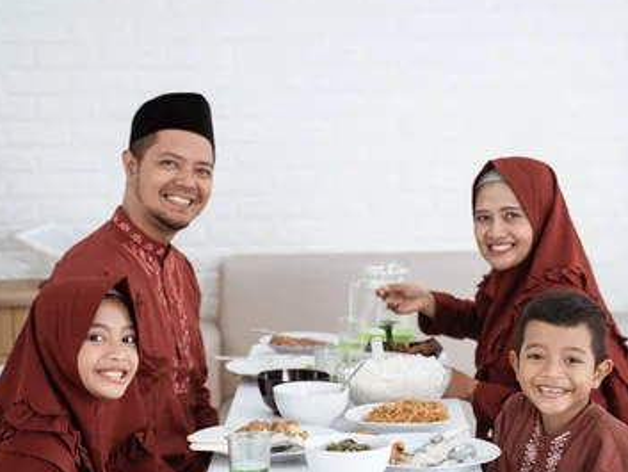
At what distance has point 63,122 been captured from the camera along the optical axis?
15.2 feet

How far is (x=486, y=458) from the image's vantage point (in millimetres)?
2229

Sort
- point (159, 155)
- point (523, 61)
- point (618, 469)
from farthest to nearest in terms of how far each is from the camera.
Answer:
point (523, 61) → point (159, 155) → point (618, 469)

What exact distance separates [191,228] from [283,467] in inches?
96.3

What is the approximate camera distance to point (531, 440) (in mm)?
2403

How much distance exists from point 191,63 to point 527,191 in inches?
74.4

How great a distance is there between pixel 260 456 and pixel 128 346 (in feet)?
1.54

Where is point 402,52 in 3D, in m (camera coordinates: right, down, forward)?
(0.31, -0.63, 4.60)

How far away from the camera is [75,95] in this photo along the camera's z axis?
15.1ft

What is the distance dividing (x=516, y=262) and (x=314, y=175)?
167 centimetres

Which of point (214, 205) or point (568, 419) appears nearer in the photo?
point (568, 419)

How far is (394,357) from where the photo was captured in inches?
111

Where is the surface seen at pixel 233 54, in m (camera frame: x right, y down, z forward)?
(-0.27, -0.62, 4.60)

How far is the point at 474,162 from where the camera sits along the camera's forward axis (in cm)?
462

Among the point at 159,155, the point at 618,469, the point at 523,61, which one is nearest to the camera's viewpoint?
the point at 618,469

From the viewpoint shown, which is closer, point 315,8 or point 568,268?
point 568,268

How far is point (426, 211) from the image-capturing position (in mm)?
4635

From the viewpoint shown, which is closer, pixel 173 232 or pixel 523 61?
pixel 173 232

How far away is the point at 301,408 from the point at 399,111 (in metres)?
2.24

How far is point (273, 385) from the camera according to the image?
2.68m

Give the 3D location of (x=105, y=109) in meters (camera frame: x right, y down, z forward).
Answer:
(-0.71, -0.43, 4.61)

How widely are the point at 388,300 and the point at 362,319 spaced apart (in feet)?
0.78

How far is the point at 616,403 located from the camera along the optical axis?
2.83 m
